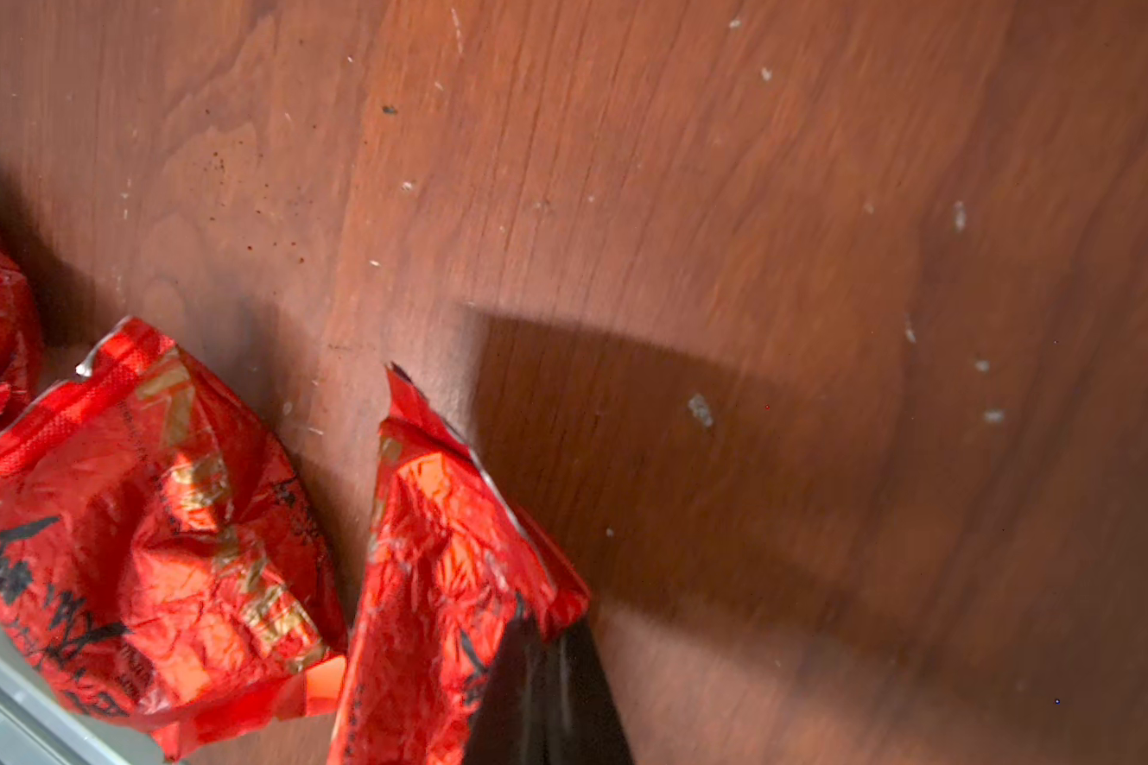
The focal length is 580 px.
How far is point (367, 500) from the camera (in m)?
0.14
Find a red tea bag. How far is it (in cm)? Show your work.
Location: (147, 559)
Edge pixels: (31, 404), (291, 716)
Apparent span = √((291 − 31)² + (716 − 404)²) = 406 px
Real span ≈ 8.1 cm
Distance = focal length × real span ÷ apparent span = 580 × 8.1 ÷ 406 = 11.6 cm
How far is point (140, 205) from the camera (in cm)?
14.9
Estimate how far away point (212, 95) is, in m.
0.14
